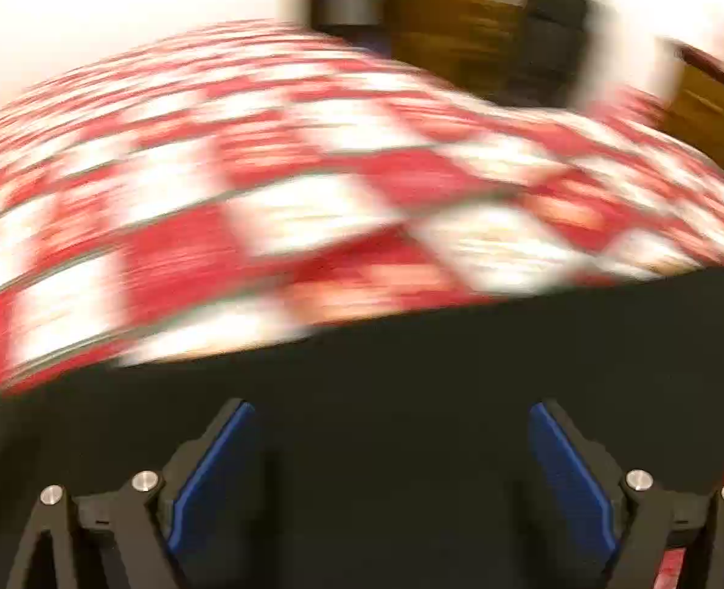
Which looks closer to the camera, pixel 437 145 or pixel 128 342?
pixel 128 342

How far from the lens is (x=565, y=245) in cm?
24.2

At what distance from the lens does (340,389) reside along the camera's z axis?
0.142 meters

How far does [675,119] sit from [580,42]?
29.92 inches

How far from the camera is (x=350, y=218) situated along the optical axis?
254 mm

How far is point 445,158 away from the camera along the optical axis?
315mm

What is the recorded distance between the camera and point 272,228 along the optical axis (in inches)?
9.79

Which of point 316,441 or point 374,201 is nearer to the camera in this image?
point 316,441

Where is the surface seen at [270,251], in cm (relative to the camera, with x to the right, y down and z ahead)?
(-5.9, -2.7, 23.3)

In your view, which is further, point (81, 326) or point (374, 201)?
point (374, 201)

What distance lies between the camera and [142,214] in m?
0.264

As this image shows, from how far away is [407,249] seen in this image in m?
0.235

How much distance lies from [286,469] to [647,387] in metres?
0.183

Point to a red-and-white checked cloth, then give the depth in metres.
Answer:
(292, 203), 0.266 metres

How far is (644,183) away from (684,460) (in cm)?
32.6

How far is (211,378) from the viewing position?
5.67 inches

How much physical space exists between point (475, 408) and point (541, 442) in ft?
0.166

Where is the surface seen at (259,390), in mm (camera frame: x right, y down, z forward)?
(-41, 37, 139)
